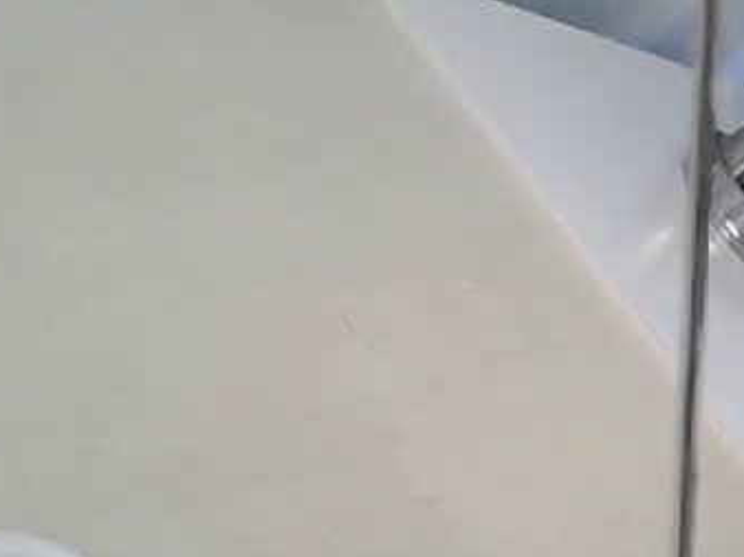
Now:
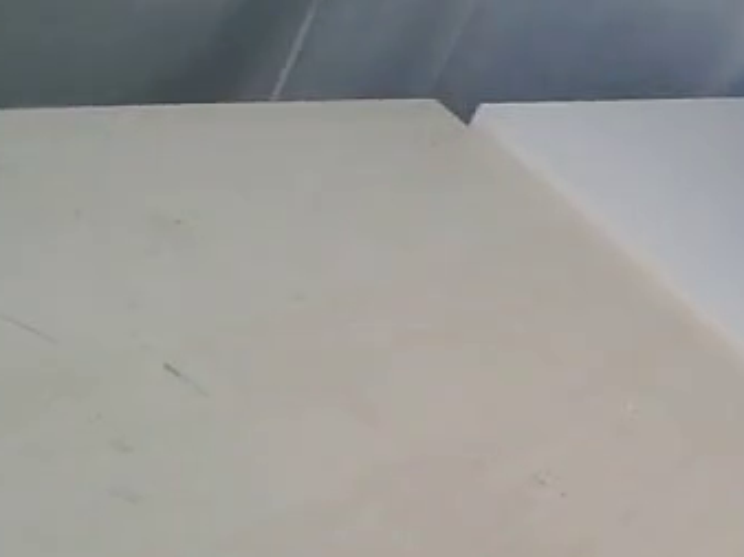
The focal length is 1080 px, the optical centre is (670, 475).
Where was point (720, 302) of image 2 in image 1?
[585, 226]
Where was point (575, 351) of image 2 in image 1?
[421, 219]
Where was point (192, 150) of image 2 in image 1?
out of view
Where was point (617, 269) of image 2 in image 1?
[484, 161]
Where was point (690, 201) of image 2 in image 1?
[575, 126]
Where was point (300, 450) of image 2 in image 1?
[77, 213]
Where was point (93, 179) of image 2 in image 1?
out of view
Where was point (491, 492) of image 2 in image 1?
[294, 321]
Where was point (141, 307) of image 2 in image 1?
out of view
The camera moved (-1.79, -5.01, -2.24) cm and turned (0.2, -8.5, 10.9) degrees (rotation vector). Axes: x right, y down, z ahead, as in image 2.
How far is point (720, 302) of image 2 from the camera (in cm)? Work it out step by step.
Same point in image 1: (585, 226)
Lens distortion: small
With the camera's turn undone = (585, 226) rotated by (-0.2, 8.5, -10.9) degrees = (700, 236)
Shift in y = 236 - 302 = -66 px
Pixels from centre = 236 - 475 = -239 px
Depth = (focal length × move down - pixels from centre × move ahead) / shift = (1080 × (-5.01) - (-239) × (-2.24)) / (-66) = (-5410.8 - 535.36) / (-66) = -5946.16 / (-66) = 90.1 cm
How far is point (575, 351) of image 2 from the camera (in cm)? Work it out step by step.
Same point in image 1: (421, 219)
Lens distortion: small
With the camera's turn undone = (421, 219) rotated by (-0.2, 8.5, -10.9) degrees = (543, 265)
Shift in y = 265 - 351 = -86 px
Pixels from centre = 265 - 475 = -210 px
Depth = (focal length × move down - pixels from centre × move ahead) / shift = (1080 × (-5.01) - (-210) × (-2.24)) / (-86) = (-5410.8 - 470.4) / (-86) = -5881.2 / (-86) = 68.4 cm
